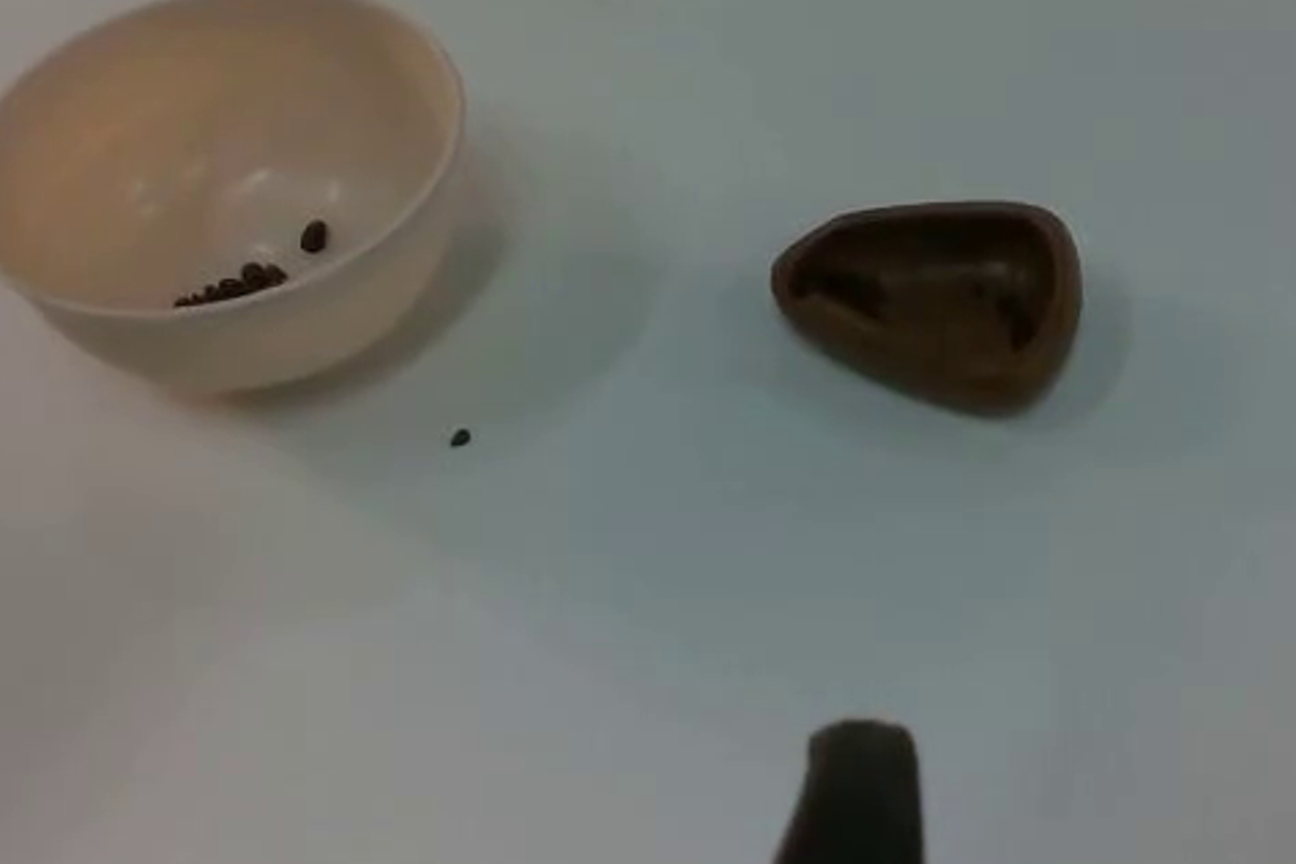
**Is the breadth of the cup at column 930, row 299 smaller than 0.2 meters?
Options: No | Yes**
Yes

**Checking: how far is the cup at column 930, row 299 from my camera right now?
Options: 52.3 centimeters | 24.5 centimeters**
52.3 centimeters

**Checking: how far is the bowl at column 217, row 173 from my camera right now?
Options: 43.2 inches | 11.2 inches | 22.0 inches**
22.0 inches

